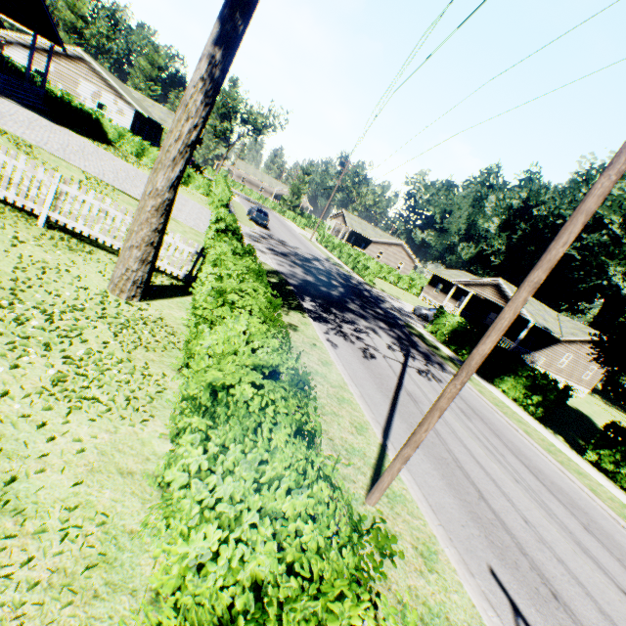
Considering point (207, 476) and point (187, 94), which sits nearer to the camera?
point (207, 476)

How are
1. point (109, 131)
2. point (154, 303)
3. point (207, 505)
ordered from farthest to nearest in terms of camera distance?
1. point (109, 131)
2. point (154, 303)
3. point (207, 505)

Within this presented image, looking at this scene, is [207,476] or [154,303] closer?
[207,476]

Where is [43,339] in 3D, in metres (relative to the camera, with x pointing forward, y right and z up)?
(5.15, -4.43, -0.44)

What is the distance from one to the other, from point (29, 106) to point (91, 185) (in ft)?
48.8

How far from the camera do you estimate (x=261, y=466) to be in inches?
94.0

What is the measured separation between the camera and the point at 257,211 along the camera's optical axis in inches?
1266

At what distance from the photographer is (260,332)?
185 inches

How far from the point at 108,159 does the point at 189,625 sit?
978 inches

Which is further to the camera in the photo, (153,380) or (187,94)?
(187,94)

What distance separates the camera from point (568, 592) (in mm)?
5816

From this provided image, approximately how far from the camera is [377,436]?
7223 mm

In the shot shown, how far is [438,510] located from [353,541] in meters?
4.84

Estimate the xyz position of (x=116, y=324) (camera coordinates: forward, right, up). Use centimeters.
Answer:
(648, -406, -23)

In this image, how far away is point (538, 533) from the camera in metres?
7.04

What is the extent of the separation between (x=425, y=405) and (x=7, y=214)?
42.6 ft

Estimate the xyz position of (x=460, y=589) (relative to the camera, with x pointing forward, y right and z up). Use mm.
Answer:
(4605, 2166, -4066)

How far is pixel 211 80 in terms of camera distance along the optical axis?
628 centimetres

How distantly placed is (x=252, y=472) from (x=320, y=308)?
13.3 meters

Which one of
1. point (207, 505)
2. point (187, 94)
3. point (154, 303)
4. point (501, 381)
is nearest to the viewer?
point (207, 505)

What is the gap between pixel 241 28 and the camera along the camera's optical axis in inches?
241

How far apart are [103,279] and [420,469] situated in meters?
8.84

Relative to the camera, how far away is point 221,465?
232cm
